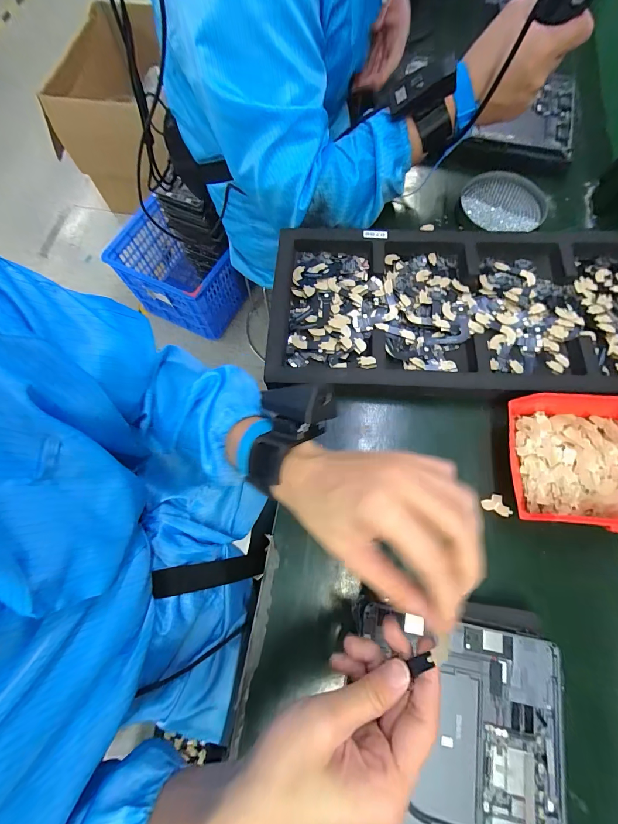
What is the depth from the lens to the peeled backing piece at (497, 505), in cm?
35.2
